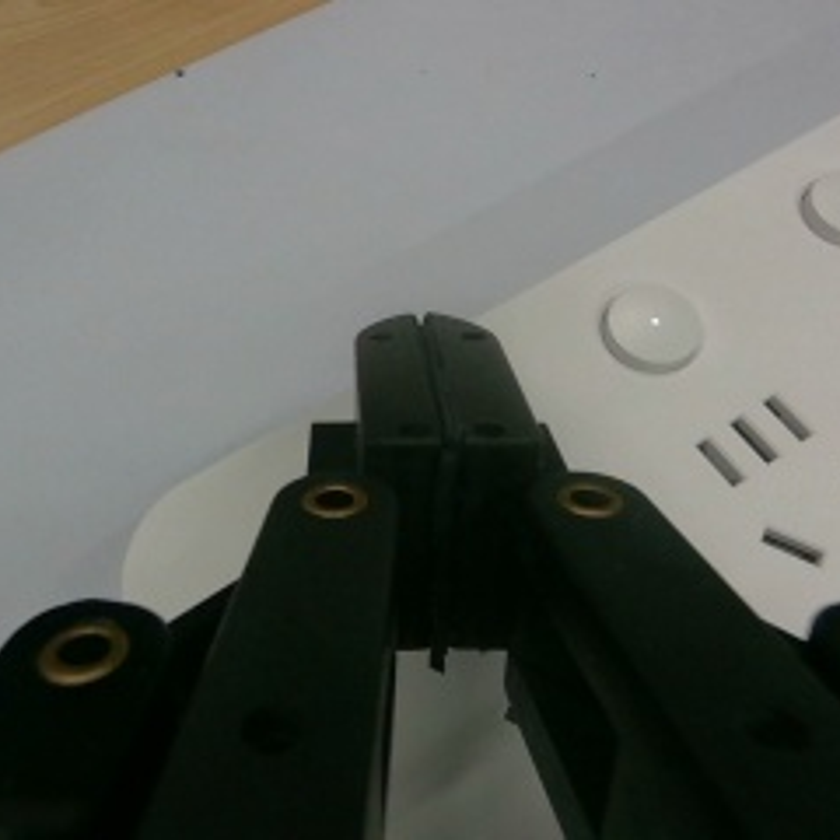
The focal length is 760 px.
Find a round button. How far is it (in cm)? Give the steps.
Location: (652, 323)
Edges: (603, 330), (701, 330)
Apparent size = 701 - 603 = 98 px
Real size ~ 1.5 cm
Depth = focal length * real size / apparent size = 760 * 1.5 / 98 = 11.6 cm
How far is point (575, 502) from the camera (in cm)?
7.8
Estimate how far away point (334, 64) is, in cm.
19.6
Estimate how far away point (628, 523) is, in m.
0.073
